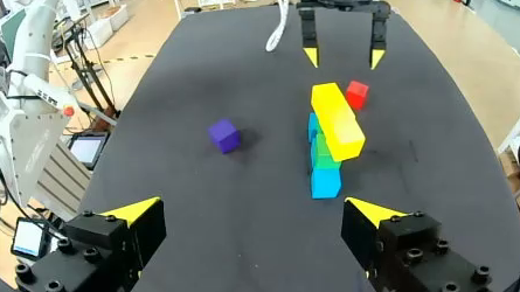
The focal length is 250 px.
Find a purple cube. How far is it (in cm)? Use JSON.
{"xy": [222, 132], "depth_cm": 33.2}
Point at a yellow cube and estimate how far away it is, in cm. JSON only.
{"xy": [337, 118], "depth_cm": 25.3}
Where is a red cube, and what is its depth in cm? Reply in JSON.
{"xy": [356, 91], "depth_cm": 37.2}
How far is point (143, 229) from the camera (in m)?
0.081
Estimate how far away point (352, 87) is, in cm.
38.0
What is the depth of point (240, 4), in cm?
275.3
